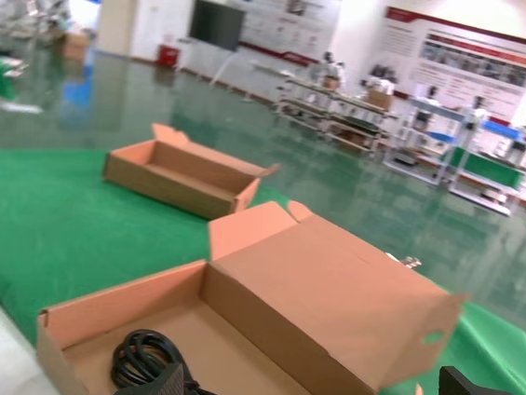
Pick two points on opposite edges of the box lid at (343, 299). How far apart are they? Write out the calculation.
Physical size ~ 29.8 cm
Opposite edges: (209, 224), (439, 353)
Size in pixels = sqrt((439 - 209)**2 + (353 - 224)**2) = 264 px
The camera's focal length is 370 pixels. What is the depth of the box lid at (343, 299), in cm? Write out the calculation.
Distance from the camera = focal length * physical size / size in pixels = 370 * 29.8 / 264 = 41.8 cm
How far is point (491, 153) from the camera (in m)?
5.15
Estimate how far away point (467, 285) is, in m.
2.76
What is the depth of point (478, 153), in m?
5.13
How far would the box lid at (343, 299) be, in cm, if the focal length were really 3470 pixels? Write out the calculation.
Distance from the camera = focal length * physical size / size in pixels = 3470 * 29.8 / 264 = 391.7 cm
